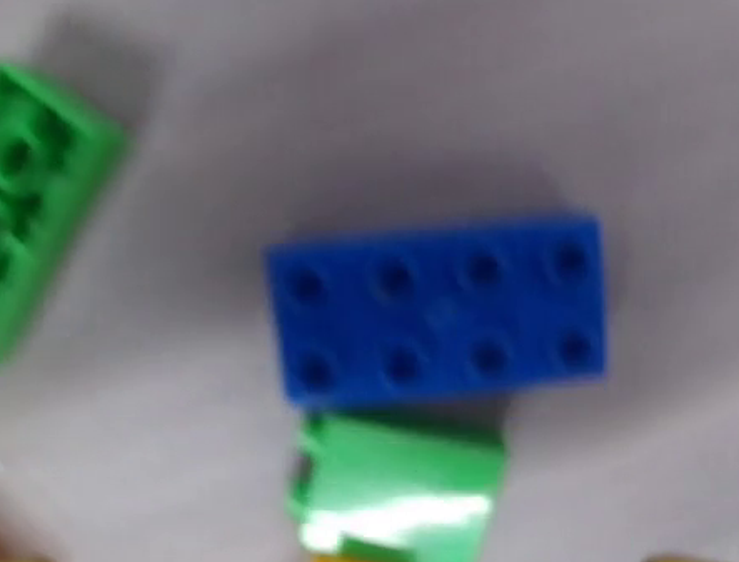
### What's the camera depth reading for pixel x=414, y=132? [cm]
14.0 centimetres

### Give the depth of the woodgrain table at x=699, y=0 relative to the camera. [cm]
13.0 centimetres

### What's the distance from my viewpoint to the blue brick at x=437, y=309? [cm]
12.5 centimetres

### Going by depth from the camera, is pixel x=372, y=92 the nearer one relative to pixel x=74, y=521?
Yes

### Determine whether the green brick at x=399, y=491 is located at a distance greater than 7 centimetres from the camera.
Yes

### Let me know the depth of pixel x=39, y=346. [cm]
15.4 centimetres

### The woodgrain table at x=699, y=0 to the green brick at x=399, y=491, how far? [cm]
12.2 centimetres

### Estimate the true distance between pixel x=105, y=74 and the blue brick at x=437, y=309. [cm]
8.9 centimetres

